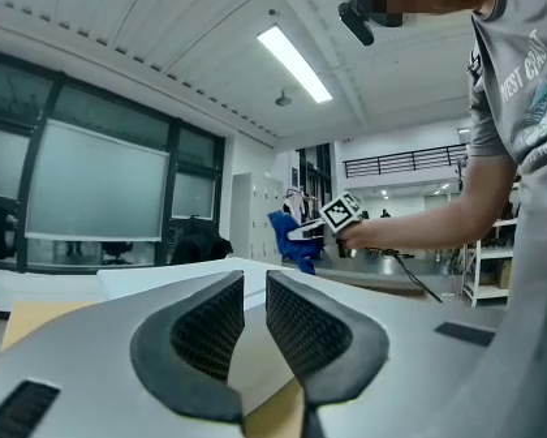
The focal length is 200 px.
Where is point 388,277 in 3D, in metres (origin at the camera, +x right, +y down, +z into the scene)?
(1.900, 1.011, 3.113)

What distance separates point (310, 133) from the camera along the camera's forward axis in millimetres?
3771

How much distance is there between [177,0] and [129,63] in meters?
1.075

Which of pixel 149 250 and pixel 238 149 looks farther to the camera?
pixel 238 149

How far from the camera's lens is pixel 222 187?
130.64 inches

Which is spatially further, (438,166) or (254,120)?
(438,166)

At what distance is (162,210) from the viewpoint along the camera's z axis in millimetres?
2559

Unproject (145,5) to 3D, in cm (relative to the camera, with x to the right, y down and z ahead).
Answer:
(-112.7, -184.0, 88.6)

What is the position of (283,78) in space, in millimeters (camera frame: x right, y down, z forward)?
(162, -1804, 2153)

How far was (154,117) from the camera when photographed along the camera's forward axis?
7.718 ft

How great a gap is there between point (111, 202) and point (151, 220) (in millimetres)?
607

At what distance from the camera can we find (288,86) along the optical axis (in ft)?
7.629

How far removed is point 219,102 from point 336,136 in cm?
226.0

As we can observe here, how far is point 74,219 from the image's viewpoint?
164.2 centimetres

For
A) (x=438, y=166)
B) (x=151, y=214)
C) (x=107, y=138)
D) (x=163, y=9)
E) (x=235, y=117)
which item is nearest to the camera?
(x=163, y=9)

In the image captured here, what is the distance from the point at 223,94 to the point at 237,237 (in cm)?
222.7

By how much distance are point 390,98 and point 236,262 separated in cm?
329.0

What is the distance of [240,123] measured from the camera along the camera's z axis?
3187 mm

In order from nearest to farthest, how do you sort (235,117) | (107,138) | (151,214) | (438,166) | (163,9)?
(163,9) → (107,138) → (151,214) → (235,117) → (438,166)

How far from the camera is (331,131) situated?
352.2cm

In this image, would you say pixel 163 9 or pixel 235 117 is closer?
pixel 163 9

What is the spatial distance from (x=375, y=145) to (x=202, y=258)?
9.001 meters

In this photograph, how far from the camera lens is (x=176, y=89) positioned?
6.870 feet
